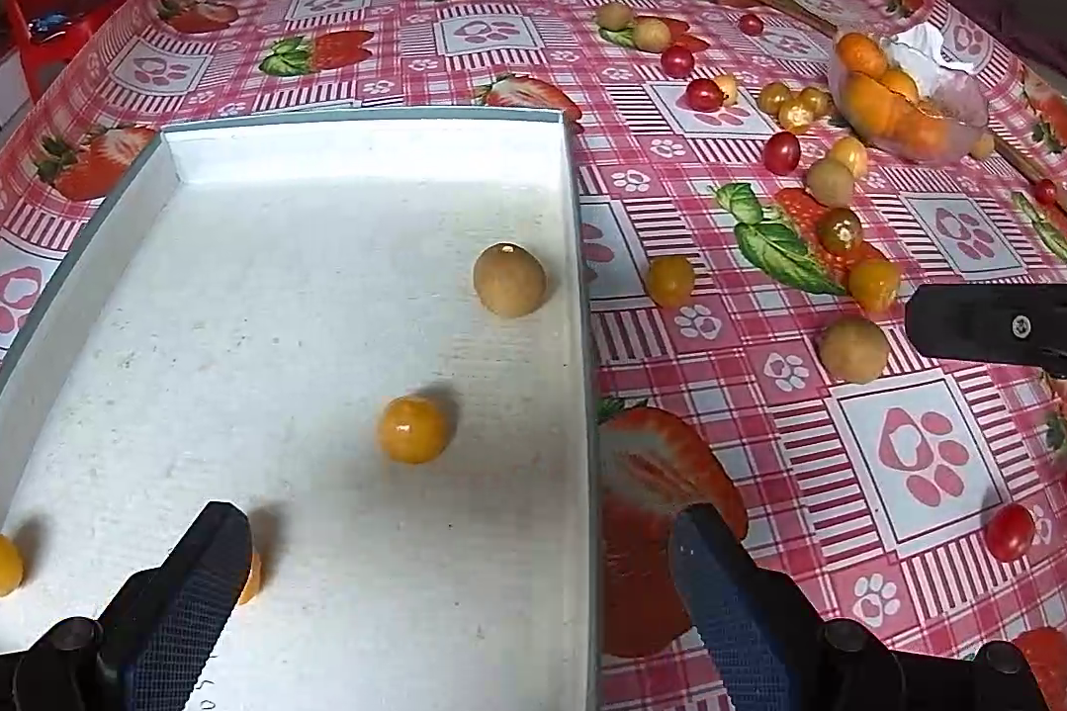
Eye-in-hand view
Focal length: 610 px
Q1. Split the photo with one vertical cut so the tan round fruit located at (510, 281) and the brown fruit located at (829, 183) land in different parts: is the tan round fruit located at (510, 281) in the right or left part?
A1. left

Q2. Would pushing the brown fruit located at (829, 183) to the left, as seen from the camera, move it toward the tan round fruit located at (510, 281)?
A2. yes

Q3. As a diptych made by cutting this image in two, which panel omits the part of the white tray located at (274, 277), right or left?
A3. right

